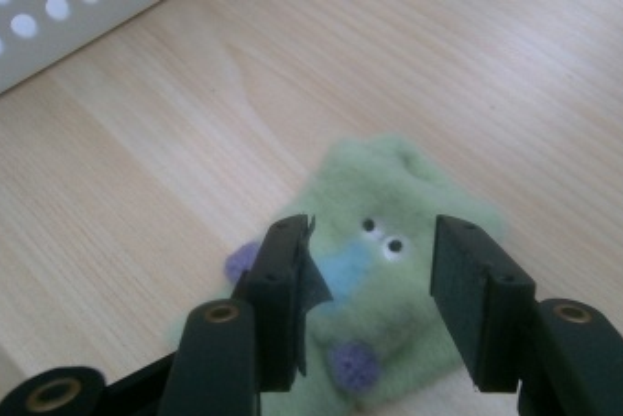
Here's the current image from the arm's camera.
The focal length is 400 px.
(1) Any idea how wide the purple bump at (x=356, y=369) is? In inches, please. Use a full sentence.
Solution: Measured across, the purple bump at (x=356, y=369) comes to 0.6in.
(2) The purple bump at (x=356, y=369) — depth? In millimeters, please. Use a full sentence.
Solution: Along the camera's viewing axis, the purple bump at (x=356, y=369) is 128mm out.
